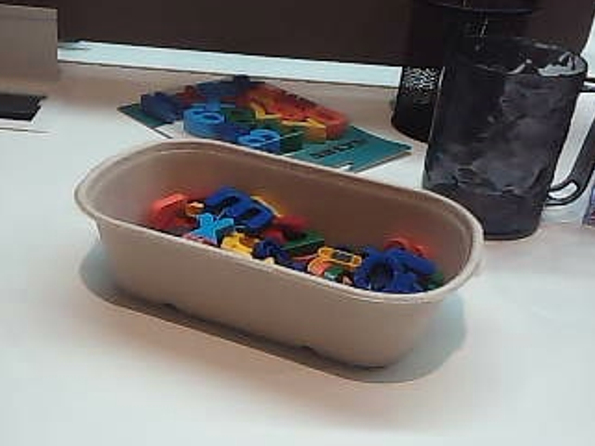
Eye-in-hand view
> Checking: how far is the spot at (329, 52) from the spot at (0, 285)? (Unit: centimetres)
38.6 cm
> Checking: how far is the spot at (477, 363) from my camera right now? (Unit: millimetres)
384 mm
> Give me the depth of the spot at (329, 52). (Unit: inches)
27.7 in
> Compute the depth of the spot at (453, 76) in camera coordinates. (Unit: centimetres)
46.9 cm
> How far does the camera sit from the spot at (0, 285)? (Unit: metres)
0.400 m
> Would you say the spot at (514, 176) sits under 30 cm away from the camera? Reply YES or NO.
NO
